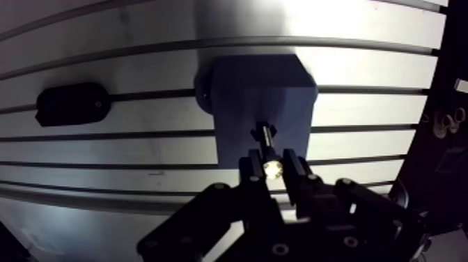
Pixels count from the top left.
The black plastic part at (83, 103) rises 0.026 m from the table.
